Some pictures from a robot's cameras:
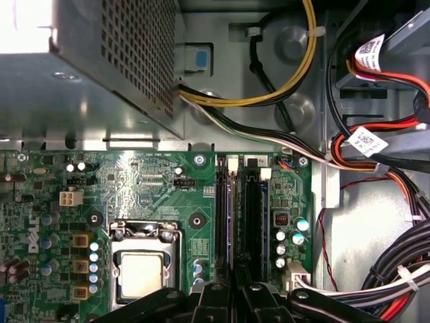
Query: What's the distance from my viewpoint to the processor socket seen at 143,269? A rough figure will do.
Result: 18 cm.
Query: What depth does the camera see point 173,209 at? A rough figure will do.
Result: 19 cm.
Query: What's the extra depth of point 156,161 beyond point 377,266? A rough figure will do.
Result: 5 cm.
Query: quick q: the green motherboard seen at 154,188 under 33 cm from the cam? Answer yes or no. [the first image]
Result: Yes.
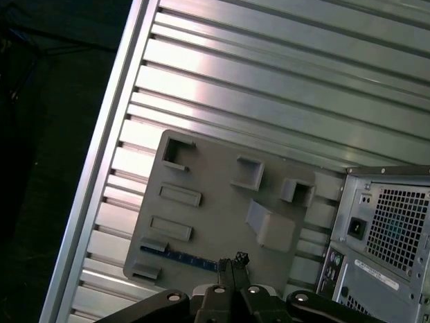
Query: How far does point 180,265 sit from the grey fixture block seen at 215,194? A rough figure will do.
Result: 11 cm.
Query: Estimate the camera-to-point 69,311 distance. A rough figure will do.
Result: 37 cm.
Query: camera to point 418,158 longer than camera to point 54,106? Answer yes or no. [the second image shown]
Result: No.
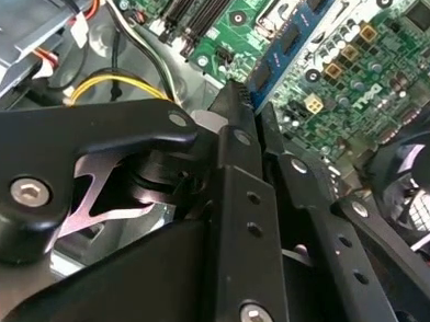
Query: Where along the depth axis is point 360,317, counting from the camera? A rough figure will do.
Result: 8 cm.
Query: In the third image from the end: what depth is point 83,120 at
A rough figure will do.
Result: 12 cm.
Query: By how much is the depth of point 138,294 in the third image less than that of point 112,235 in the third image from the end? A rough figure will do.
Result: 12 cm.
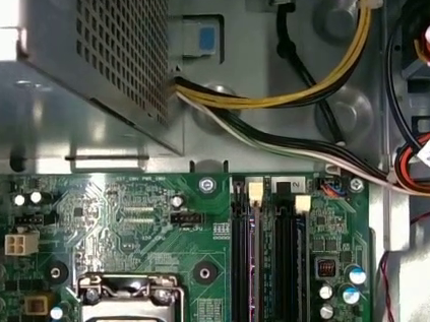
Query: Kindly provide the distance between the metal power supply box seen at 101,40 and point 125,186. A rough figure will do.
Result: 12 cm.
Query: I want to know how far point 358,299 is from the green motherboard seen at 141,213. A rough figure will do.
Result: 11 cm.
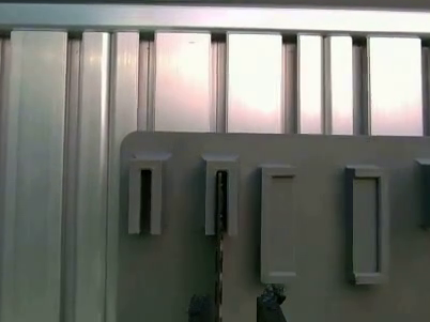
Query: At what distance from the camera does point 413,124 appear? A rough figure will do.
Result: 24 cm.
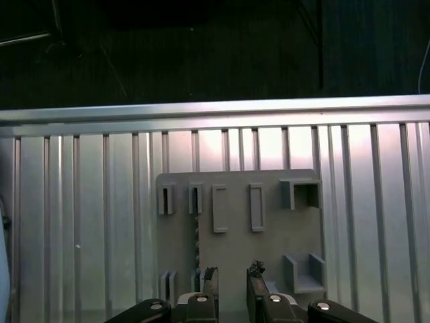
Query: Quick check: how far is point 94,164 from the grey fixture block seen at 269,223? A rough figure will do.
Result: 24 cm.
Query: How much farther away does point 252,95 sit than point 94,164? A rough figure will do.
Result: 83 cm.
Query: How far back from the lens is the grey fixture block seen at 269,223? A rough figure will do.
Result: 34 cm.
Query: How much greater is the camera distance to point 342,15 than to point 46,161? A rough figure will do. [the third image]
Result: 22 cm.
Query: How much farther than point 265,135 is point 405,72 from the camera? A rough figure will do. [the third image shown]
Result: 20 cm.
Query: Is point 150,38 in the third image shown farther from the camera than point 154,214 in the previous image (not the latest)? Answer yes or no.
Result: Yes.
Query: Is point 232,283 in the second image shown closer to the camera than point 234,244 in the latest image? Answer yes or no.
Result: Yes.
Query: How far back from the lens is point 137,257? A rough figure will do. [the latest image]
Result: 34 cm.
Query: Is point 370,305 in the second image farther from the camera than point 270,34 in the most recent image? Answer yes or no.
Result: No.
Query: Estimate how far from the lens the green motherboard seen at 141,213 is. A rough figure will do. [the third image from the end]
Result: 20 cm.
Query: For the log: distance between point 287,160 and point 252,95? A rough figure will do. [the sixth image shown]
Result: 88 cm.
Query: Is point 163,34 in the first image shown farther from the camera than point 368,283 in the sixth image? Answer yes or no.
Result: No.
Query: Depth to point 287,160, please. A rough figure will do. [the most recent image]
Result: 35 cm.
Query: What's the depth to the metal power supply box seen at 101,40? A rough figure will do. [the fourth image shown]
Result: 9 cm.
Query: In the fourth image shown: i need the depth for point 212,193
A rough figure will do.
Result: 20 cm.
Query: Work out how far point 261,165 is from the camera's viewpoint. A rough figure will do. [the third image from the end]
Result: 20 cm.
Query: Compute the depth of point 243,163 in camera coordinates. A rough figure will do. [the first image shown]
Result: 18 cm.
